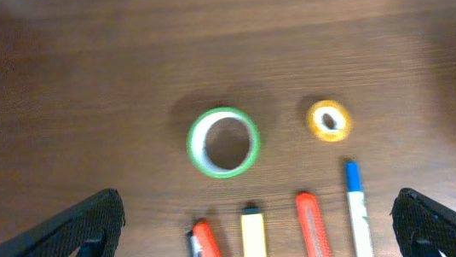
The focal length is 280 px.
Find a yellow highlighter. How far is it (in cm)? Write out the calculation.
Location: (252, 215)
Opposite edges: (242, 233), (264, 231)
Apparent size = √((264 − 242)² + (233 − 231)²) = 22 px
Real size ≈ 2.9 cm
Depth = focal length × real size / apparent size = 280 × 2.9 / 22 = 36.9 cm
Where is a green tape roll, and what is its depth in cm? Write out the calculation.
Location: (222, 113)
Opposite edges: (187, 143), (259, 143)
Apparent size = 259 − 187 = 72 px
Real size ≈ 9.3 cm
Depth = focal length × real size / apparent size = 280 × 9.3 / 72 = 36.2 cm
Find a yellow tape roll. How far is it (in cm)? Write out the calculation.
Location: (326, 108)
Opposite edges: (313, 105), (345, 137)
Apparent size = √((345 − 313)² + (137 − 105)²) = 45 px
Real size ≈ 6.1 cm
Depth = focal length × real size / apparent size = 280 × 6.1 / 45 = 38.0 cm
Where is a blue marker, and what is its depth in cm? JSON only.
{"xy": [356, 197], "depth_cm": 36.2}
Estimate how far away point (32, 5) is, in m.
0.472
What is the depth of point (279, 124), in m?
0.402
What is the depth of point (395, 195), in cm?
37.2
